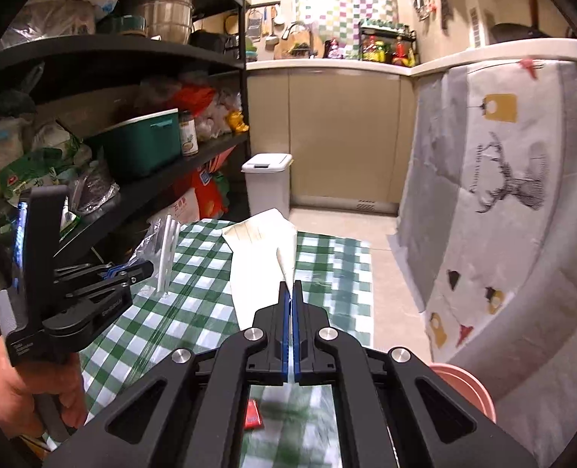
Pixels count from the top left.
Operator: In this picture, how far from the camera is point <361, 312>? Report lengths in cm.
Robot: 35.7 cm
Operator: Estimate the distance from the camera to point <221, 358>. Report lengths in cm.
Robot: 6.6 cm
Operator: Which is the far one, point <460, 142> or point <309, 228>?
Robot: point <309, 228>
Operator: Taking depth into account, what's the distance between point <192, 155> and point <408, 326>? Report lengths in cm.
Robot: 90.9 cm
Operator: Which would the camera see as farther away: point <192, 155> or point <477, 223>?
Robot: point <192, 155>
Operator: Where along the depth axis is point <408, 326>, counting from the camera? Report lengths in cm.
Robot: 64.9 cm
